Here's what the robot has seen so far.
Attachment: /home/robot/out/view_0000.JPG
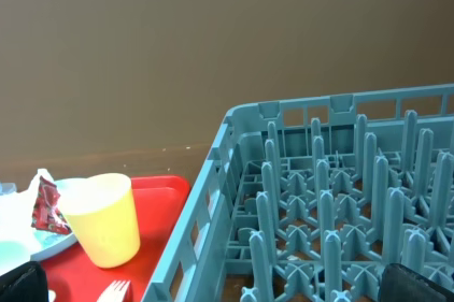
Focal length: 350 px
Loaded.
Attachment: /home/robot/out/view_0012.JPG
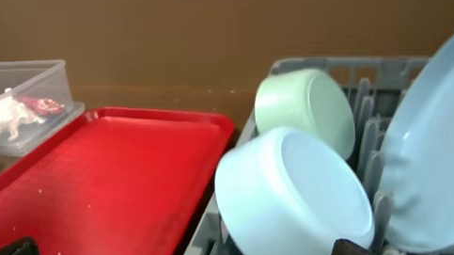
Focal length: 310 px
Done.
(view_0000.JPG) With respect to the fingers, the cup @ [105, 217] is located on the left.
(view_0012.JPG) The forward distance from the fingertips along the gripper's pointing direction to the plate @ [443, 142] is 0.165 m.
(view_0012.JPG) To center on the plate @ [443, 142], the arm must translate right.
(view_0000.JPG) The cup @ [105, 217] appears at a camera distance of 0.343 m.
